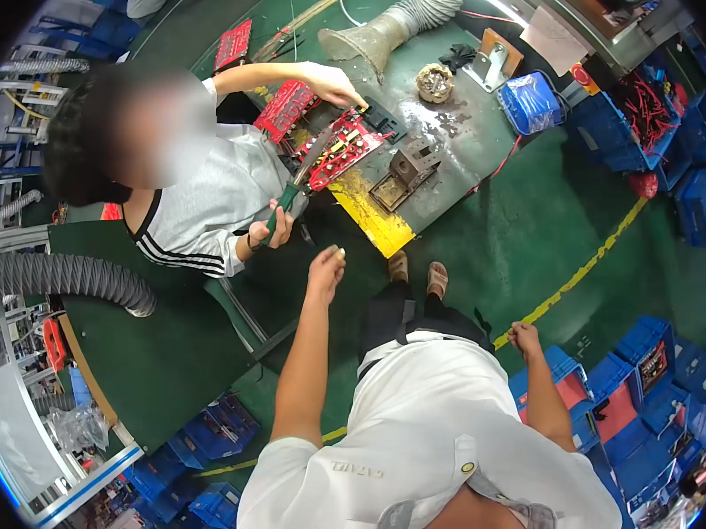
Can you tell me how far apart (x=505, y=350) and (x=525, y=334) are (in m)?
0.83

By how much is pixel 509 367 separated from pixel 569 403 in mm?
557

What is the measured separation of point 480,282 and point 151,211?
1.38 metres

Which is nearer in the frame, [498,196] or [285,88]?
[285,88]

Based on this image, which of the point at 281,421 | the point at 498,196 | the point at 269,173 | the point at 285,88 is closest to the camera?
the point at 281,421

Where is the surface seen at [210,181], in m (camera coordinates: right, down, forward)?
(-0.363, -0.212, 0.598)

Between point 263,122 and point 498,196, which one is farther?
point 498,196

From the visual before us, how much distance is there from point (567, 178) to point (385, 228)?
1.23 meters

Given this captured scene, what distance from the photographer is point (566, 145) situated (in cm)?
105.1

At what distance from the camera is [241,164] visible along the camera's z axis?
0.70m

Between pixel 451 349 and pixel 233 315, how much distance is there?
1.31m

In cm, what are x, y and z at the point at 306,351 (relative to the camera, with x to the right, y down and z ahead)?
(-8.5, 15.7, 47.0)

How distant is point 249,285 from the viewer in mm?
1472

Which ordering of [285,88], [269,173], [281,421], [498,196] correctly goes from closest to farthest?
[281,421] → [285,88] → [269,173] → [498,196]

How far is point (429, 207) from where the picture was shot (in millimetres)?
602

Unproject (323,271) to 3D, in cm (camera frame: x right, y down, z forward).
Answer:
(-6.0, 1.4, 55.6)

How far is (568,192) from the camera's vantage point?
1080 millimetres

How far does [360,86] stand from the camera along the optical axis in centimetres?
58.4

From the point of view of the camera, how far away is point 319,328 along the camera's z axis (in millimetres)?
509

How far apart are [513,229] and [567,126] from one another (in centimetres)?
77.4

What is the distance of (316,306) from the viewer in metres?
0.53

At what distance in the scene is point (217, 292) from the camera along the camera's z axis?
1411 millimetres
